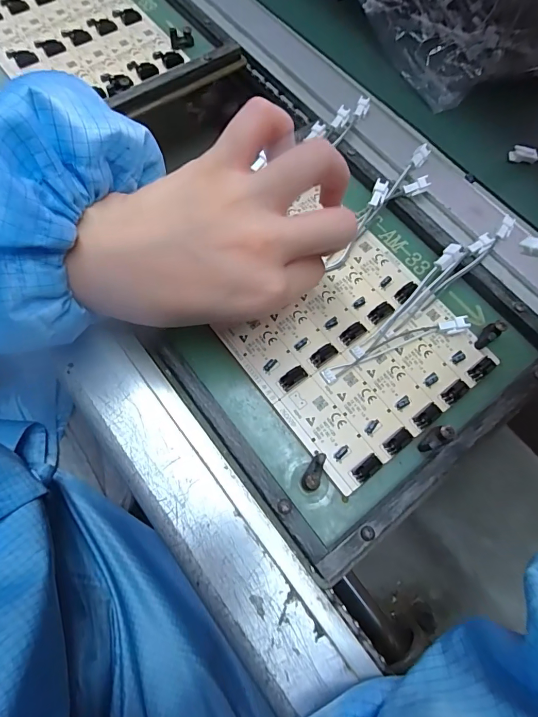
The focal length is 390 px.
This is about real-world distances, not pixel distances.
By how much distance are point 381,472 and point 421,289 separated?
11.8 centimetres

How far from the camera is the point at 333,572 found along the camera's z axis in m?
0.20

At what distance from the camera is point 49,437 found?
1.344 ft

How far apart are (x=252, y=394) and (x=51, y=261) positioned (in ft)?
0.41

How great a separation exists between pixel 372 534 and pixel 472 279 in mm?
172

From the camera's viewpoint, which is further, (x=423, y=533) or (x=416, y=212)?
(x=423, y=533)

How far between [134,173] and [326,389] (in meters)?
0.15

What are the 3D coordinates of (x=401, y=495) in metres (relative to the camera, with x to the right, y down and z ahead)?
(0.070, 0.072, 0.207)

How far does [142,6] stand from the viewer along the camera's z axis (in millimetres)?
348

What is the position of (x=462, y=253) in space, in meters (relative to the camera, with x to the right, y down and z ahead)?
(0.125, -0.068, 0.254)

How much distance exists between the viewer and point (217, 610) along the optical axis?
0.19 metres

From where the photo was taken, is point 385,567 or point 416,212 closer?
point 416,212

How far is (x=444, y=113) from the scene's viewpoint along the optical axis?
31.3 cm

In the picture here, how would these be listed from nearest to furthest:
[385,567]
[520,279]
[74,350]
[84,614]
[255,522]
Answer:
1. [255,522]
2. [74,350]
3. [520,279]
4. [385,567]
5. [84,614]

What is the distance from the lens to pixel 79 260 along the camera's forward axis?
16.9 centimetres

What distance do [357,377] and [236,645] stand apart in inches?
5.93

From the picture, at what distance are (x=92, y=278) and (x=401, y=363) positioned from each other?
0.18 metres

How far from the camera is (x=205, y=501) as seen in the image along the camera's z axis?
0.665 feet

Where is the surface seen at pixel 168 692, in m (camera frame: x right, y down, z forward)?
(-0.089, 0.294, 0.346)

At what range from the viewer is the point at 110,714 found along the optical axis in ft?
1.05

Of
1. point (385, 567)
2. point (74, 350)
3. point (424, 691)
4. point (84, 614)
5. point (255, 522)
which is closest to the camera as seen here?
point (424, 691)

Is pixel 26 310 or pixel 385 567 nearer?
pixel 26 310

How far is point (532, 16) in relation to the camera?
0.31 metres
